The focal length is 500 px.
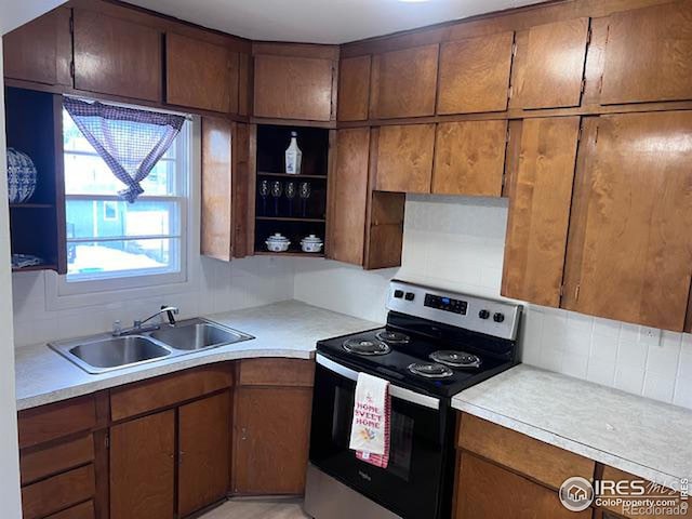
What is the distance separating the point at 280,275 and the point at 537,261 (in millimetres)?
1819

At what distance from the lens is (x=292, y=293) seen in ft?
11.4

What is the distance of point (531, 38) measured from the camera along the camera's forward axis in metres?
2.00

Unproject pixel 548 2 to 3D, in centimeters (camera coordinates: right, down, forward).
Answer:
(79, -100, 195)

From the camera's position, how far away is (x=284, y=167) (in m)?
3.00

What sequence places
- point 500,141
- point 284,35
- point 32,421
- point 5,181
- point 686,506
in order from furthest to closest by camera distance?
point 284,35 > point 500,141 > point 32,421 > point 686,506 > point 5,181

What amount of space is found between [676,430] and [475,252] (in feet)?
3.68

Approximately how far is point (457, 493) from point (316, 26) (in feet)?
7.13

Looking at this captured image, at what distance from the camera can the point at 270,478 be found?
2.59m

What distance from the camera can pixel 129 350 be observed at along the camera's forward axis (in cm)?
252

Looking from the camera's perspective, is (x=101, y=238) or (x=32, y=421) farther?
(x=101, y=238)

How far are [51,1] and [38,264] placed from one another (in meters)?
1.32

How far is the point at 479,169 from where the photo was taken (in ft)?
7.21

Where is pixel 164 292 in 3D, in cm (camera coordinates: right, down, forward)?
(-101, 18, 280)

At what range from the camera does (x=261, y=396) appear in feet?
8.26

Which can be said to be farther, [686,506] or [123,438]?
[123,438]

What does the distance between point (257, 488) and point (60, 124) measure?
6.41ft

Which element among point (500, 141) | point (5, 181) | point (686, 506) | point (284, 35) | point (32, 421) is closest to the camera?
point (5, 181)

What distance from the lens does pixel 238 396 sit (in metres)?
2.51

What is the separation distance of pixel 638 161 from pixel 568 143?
261mm

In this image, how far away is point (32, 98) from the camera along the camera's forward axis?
2098 mm

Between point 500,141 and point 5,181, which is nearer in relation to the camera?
point 5,181

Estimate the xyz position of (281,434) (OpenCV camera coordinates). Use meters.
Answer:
(-0.33, 0.89, 2.55)
